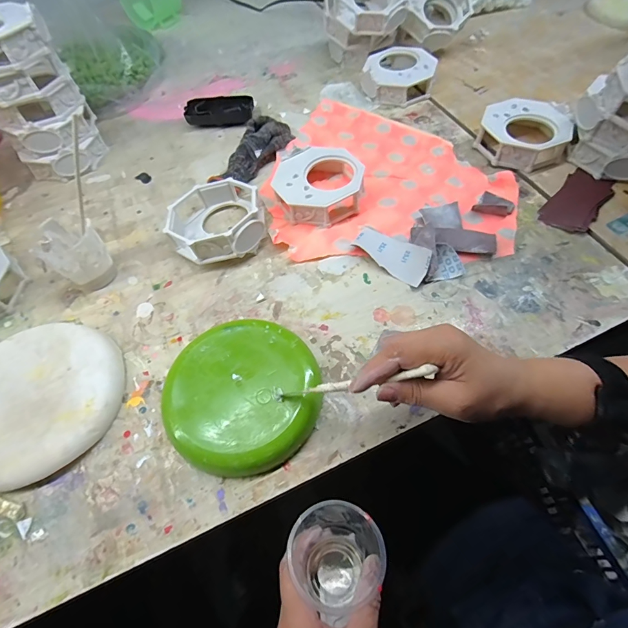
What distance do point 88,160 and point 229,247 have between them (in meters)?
0.313

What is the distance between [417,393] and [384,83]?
0.534m

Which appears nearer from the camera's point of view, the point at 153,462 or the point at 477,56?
the point at 153,462

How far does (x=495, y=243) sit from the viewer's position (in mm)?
432

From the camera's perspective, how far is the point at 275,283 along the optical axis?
441 millimetres

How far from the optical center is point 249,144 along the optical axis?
0.543m

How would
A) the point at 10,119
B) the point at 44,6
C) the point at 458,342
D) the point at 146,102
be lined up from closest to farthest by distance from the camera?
the point at 458,342 → the point at 10,119 → the point at 146,102 → the point at 44,6

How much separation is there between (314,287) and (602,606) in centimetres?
40.4

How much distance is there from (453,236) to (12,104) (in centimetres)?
58.9

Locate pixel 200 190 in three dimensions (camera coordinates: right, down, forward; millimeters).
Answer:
(-150, -164, 490)

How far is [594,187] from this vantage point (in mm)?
486

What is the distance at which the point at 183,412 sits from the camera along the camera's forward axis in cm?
34.0

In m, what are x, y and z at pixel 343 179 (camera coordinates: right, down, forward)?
(0.042, -0.191, 0.528)

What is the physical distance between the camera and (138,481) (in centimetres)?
33.3

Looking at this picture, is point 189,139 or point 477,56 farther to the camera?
point 477,56

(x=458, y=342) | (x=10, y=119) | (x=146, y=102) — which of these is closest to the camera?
(x=458, y=342)

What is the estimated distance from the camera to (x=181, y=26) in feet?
2.659

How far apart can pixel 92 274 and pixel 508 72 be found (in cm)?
73.7

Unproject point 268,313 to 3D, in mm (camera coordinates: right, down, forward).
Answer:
(-52, -1, 421)

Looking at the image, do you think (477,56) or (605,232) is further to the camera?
(477,56)

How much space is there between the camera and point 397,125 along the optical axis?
1.902 feet

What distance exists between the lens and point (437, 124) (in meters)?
0.585

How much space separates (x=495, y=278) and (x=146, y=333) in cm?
40.1
